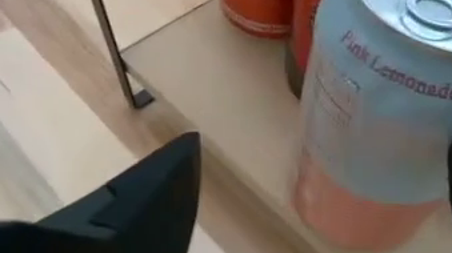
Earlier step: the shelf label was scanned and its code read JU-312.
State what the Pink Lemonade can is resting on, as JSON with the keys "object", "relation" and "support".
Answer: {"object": "Pink Lemonade can", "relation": "on", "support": "light wooden shelf"}
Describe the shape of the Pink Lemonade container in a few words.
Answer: An upright cylinder
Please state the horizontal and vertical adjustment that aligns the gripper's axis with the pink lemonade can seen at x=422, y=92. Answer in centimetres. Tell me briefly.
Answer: About 2.0 cm to the right and 1.7 cm up.
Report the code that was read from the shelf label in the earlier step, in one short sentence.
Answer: The shelf label code was JU-312.
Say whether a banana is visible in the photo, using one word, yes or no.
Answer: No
